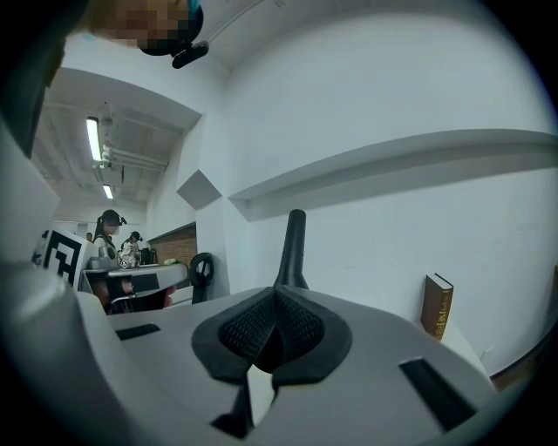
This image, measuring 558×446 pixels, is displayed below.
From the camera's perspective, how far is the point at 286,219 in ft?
2.306

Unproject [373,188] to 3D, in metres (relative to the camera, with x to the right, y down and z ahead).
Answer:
(0.405, -0.141, 0.482)

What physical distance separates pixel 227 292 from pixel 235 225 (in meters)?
0.392

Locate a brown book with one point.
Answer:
(437,304)

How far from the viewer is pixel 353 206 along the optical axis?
528 millimetres

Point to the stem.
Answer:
(295, 246)

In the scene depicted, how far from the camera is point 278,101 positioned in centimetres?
57.4

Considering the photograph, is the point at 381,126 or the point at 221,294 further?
the point at 221,294

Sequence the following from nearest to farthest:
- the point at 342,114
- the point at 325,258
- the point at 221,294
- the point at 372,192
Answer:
1. the point at 342,114
2. the point at 372,192
3. the point at 325,258
4. the point at 221,294

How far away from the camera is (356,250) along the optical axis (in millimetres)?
510

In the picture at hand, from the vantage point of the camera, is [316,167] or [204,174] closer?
[316,167]

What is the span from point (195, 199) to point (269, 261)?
66.3cm

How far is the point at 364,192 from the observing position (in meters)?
0.504

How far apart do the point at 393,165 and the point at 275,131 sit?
56.8cm

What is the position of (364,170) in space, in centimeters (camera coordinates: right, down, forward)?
(37.9, -22.8, 50.4)

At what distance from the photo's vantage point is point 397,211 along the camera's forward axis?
0.427 m

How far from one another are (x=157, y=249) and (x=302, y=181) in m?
4.069

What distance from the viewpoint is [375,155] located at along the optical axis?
0.422m

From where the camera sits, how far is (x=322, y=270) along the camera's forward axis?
585 mm
